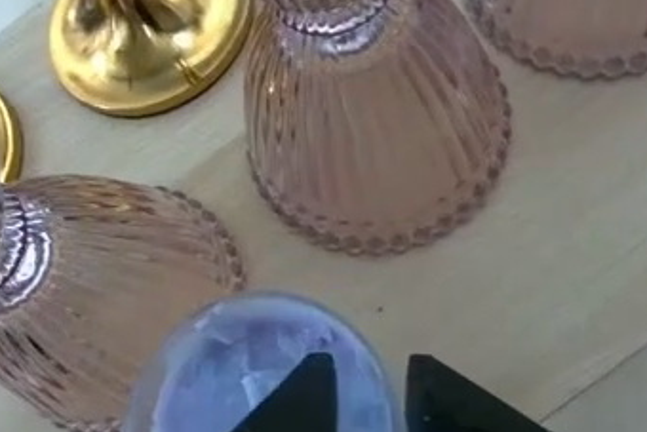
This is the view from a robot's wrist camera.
| L/R offset to the purple tealight located at column 236, row 349 | Left by 26 millimetres. |
| TCP to the purple tealight located at column 236, row 349 along tool axis | 16 millimetres. |
